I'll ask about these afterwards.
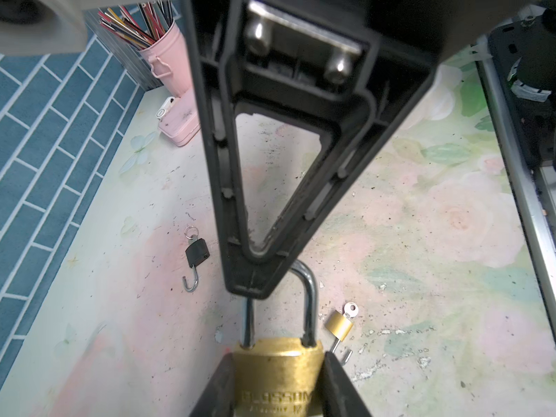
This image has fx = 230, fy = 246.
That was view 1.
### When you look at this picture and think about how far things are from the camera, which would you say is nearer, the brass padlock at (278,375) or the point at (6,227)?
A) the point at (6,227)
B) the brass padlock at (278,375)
B) the brass padlock at (278,375)

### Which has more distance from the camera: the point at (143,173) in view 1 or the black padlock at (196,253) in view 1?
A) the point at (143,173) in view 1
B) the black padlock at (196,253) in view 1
A) the point at (143,173) in view 1

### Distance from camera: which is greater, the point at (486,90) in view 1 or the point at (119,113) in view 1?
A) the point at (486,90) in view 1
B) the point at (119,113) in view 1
B) the point at (119,113) in view 1

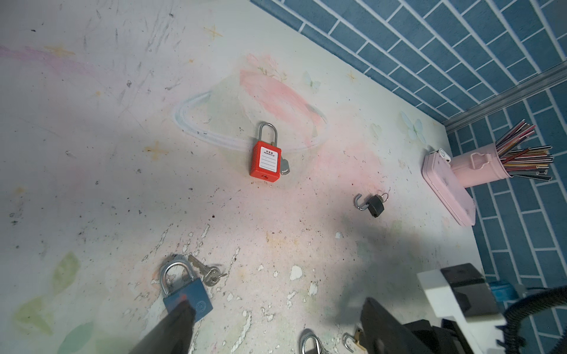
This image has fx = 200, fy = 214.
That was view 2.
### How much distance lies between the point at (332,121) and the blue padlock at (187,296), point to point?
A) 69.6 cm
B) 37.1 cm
B) 37.1 cm

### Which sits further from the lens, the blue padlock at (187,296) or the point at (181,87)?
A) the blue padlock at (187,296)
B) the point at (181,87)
B) the point at (181,87)

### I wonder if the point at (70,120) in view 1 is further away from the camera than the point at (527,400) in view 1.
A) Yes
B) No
A) Yes

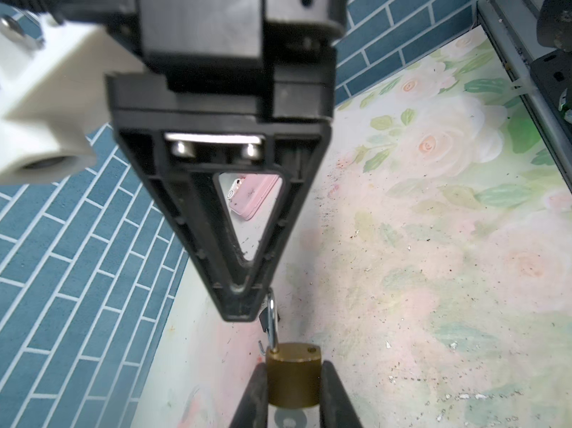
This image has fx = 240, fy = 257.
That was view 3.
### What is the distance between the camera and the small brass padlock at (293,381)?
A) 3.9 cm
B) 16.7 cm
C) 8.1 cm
C) 8.1 cm

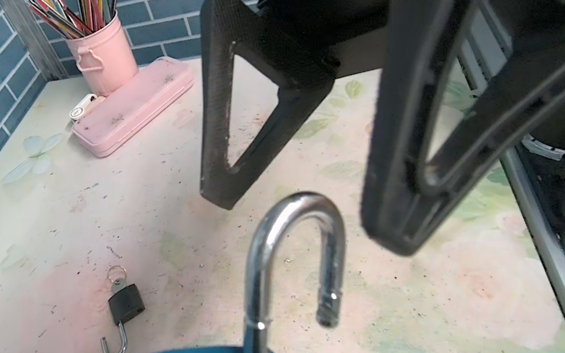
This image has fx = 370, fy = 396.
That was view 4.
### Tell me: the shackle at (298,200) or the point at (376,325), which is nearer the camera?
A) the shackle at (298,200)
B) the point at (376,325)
A) the shackle at (298,200)

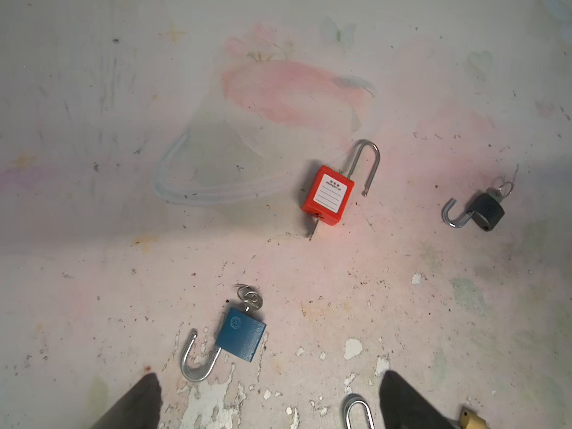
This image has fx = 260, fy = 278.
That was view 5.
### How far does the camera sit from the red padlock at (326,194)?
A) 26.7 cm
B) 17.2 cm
A) 26.7 cm

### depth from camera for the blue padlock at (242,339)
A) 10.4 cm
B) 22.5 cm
B) 22.5 cm

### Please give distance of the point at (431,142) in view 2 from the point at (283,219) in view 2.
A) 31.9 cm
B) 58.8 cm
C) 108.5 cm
B) 58.8 cm

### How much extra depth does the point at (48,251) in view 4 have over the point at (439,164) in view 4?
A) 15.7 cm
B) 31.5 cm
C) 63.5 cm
B) 31.5 cm

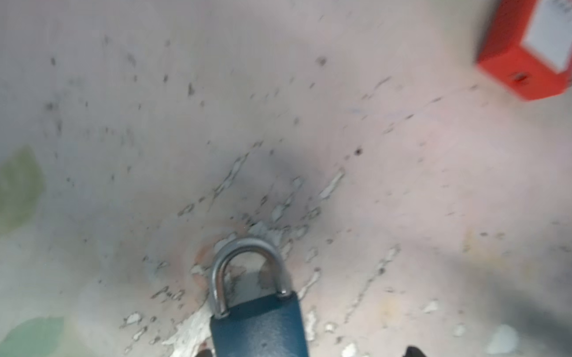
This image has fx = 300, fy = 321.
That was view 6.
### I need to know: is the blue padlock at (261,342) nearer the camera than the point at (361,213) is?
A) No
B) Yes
B) Yes

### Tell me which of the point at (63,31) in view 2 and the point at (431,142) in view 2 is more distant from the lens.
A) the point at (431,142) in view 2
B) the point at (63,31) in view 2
A) the point at (431,142) in view 2

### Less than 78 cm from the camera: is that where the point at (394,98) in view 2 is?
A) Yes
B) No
A) Yes

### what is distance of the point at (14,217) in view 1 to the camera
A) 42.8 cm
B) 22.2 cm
A) 42.8 cm

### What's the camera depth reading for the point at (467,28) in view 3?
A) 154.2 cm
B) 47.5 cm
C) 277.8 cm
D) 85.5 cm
B) 47.5 cm

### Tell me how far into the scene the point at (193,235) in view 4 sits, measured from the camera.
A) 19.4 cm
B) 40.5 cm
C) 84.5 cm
B) 40.5 cm

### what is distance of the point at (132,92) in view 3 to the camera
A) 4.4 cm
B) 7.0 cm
B) 7.0 cm

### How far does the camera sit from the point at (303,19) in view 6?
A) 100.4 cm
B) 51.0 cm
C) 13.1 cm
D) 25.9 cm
C) 13.1 cm

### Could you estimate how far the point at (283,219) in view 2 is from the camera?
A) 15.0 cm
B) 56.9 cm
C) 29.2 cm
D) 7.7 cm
C) 29.2 cm

